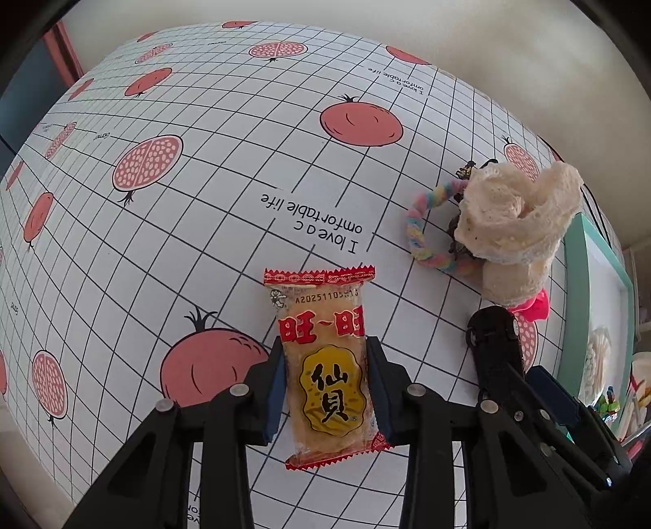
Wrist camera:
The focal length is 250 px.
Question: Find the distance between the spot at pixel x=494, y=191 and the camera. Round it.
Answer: 0.10 m.

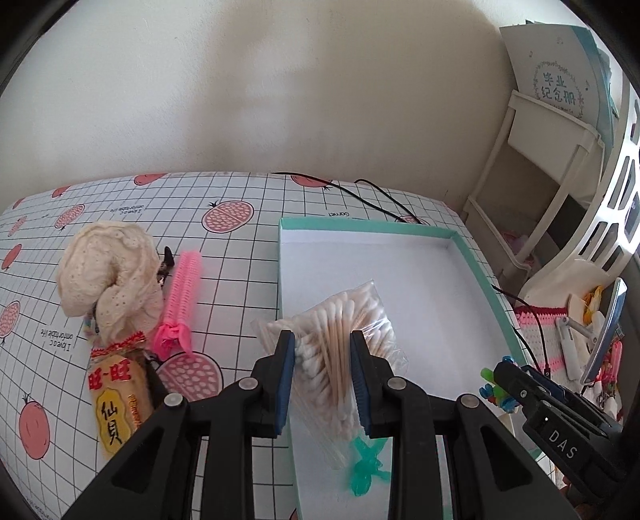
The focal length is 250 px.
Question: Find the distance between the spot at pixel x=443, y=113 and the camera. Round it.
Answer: 0.34 m.

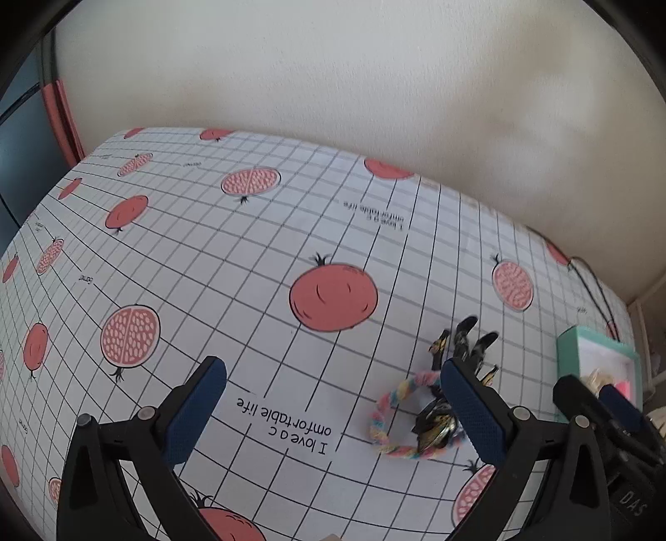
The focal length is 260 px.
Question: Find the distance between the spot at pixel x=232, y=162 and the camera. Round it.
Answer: 0.30 m.

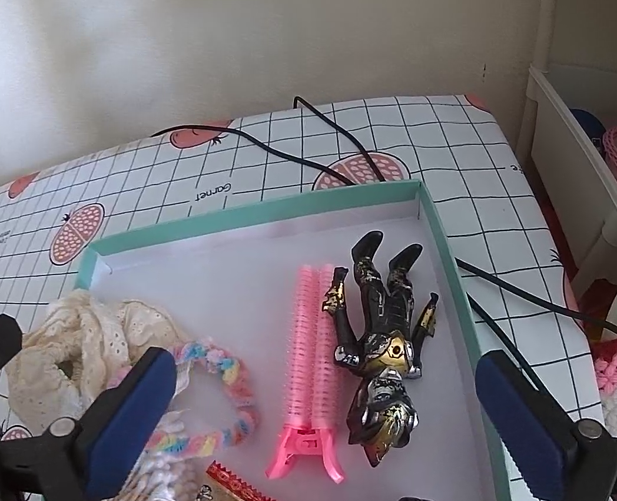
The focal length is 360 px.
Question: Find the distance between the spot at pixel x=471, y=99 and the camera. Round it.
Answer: 0.29 m.

